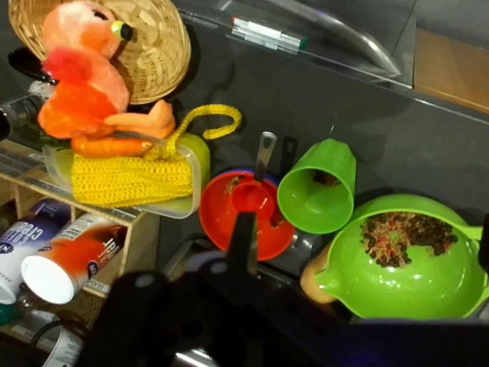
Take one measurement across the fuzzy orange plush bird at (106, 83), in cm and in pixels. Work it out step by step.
Actual size ~ 19.0 cm
Edge pixels: (106, 8), (106, 157)
Apparent size = 157 - 8 = 149 px
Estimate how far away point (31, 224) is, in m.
0.58
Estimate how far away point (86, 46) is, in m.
0.51
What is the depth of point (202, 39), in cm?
53.2
